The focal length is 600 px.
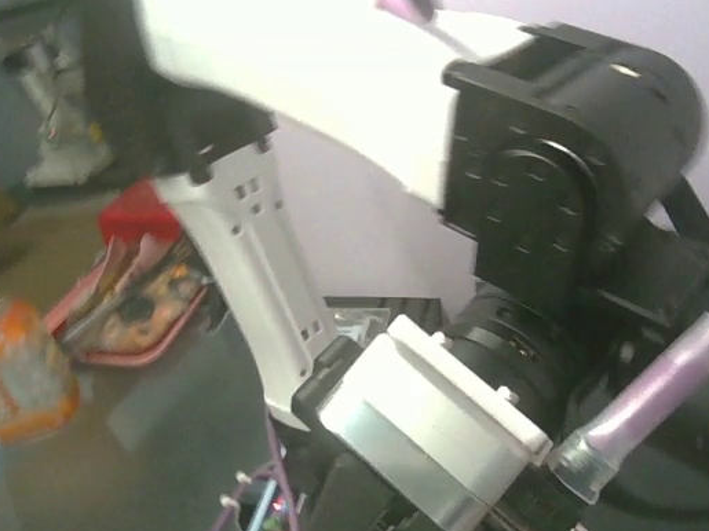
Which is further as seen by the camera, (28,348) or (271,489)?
(28,348)

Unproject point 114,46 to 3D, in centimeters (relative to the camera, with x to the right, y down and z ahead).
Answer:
(-11.2, -10.3, 29.0)

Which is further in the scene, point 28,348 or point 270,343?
point 28,348

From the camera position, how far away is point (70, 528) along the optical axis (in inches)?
22.30

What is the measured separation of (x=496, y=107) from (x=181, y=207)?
23.9 centimetres

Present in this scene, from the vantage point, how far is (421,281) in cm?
75.5

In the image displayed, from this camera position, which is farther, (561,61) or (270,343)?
(270,343)

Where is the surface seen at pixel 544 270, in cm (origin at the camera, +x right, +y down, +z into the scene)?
(5.8, 0.2, 17.8)

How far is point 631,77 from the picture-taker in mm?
177

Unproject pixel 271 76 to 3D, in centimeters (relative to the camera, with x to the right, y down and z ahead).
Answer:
(-3.2, -7.6, 24.4)

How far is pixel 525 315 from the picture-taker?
18.8 cm

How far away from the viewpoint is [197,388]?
0.70 m

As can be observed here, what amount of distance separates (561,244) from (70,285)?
8.377 feet

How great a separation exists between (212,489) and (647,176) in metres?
0.52

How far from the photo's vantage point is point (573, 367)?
184 millimetres

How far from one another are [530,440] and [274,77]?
179 millimetres

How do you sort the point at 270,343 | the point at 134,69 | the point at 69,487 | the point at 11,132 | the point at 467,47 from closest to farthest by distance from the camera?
the point at 467,47 < the point at 134,69 < the point at 270,343 < the point at 69,487 < the point at 11,132

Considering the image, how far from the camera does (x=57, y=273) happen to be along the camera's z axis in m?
2.55

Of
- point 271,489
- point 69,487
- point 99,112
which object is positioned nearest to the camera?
point 99,112

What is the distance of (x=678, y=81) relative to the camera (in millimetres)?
185

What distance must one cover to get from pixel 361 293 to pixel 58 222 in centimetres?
266.5

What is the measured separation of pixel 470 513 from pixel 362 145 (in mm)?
144

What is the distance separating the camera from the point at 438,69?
18.4 centimetres
